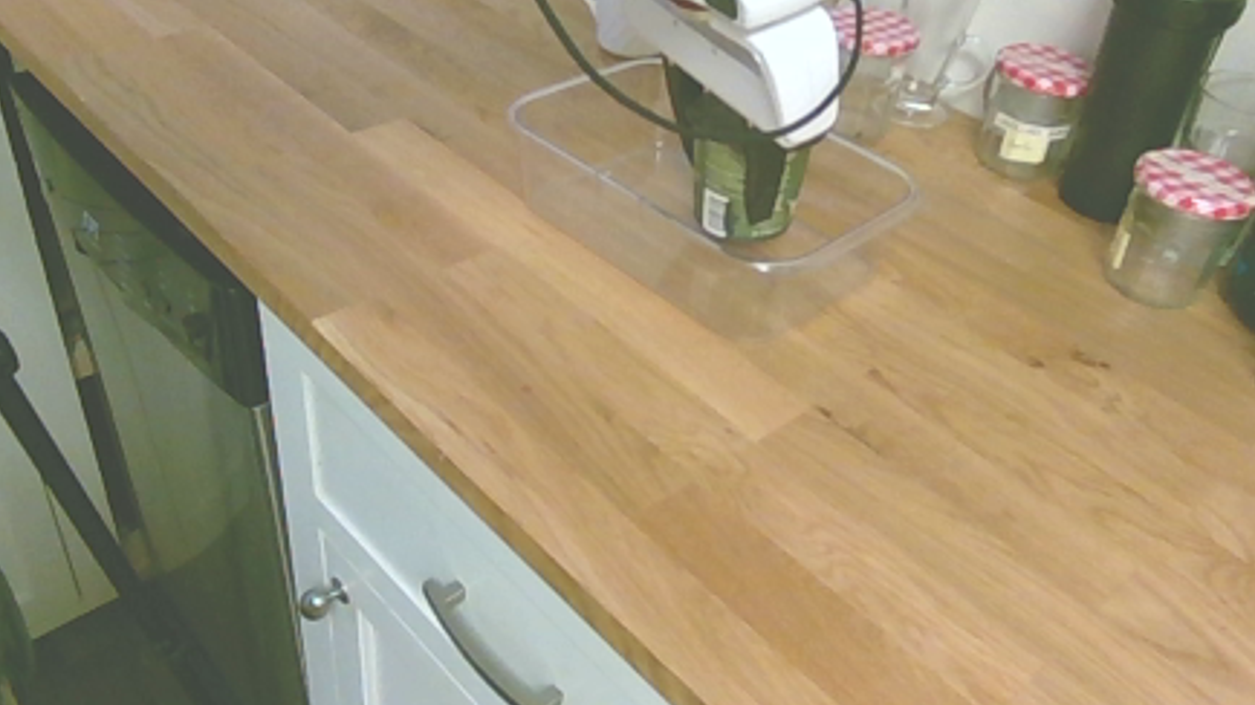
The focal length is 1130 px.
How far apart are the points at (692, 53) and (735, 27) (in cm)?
8.7
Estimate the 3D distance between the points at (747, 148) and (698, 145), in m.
0.085
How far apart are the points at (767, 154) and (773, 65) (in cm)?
10.5
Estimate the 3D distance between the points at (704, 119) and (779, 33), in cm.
17.5
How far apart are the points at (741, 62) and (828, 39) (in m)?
0.057
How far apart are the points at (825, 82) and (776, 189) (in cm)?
12.3
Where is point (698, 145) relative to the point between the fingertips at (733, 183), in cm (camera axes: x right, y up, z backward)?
-2.4, 2.8, -0.8
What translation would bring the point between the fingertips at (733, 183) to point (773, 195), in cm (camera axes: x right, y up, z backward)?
2.4, -1.3, 3.8
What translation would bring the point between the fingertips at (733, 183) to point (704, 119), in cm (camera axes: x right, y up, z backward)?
-2.1, 4.4, 0.4
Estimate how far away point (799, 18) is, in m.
0.624
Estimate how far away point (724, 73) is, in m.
0.688
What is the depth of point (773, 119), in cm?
65.9
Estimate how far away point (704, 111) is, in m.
0.786
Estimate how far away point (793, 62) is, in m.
0.624
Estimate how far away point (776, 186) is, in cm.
75.1
